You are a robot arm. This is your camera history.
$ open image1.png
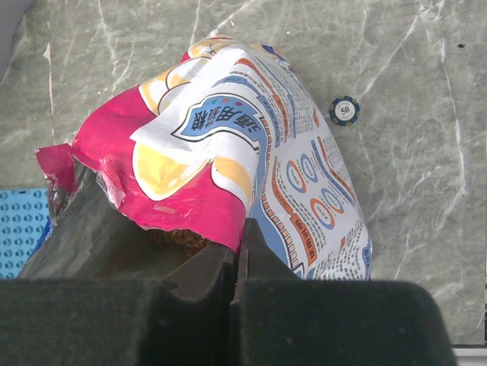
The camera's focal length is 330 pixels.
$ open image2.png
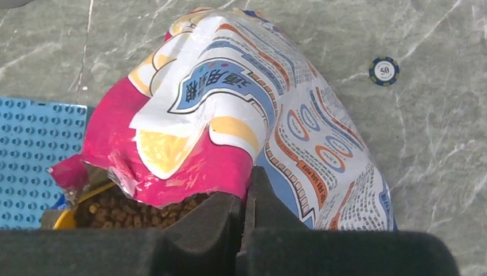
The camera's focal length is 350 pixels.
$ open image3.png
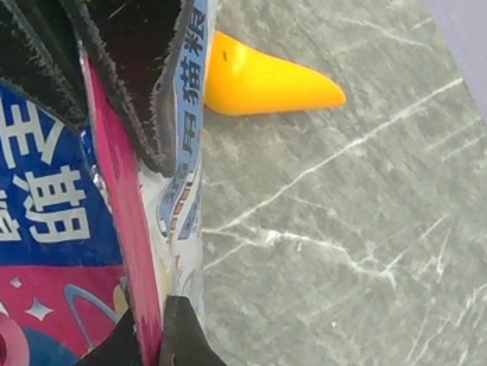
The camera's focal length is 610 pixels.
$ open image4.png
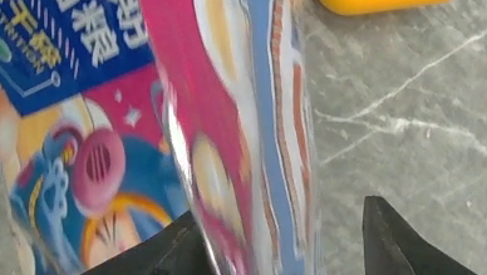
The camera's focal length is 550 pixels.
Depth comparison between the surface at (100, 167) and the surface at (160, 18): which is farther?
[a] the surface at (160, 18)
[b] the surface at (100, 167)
[b]
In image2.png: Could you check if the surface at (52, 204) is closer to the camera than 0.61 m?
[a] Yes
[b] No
[a]
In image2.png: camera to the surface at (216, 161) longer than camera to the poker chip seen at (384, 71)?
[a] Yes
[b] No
[b]
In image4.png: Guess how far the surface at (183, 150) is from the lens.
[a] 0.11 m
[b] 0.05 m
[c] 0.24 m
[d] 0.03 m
[a]
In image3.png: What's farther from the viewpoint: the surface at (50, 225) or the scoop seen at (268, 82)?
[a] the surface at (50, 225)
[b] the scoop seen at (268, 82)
[b]
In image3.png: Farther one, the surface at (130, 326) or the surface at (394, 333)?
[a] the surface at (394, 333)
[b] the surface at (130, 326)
[a]
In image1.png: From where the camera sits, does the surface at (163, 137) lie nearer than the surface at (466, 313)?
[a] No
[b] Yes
[b]
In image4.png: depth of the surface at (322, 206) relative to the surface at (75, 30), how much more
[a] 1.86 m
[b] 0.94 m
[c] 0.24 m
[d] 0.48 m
[c]
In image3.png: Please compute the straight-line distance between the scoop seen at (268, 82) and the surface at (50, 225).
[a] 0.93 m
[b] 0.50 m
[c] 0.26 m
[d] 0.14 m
[c]
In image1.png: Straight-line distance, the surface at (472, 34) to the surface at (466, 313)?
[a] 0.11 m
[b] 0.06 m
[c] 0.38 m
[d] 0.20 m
[c]
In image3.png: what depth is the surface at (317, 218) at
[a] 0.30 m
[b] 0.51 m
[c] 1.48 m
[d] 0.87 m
[b]
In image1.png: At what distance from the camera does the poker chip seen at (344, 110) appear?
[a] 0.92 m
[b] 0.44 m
[b]
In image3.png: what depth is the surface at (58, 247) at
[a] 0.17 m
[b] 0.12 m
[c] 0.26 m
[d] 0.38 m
[a]
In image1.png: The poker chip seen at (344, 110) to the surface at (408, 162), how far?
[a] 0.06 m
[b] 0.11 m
[b]
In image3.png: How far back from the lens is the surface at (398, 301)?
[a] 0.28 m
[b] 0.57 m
[b]
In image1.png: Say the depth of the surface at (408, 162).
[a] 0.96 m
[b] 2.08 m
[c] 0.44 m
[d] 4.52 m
[c]
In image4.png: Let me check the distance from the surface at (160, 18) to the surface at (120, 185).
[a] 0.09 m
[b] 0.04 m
[a]
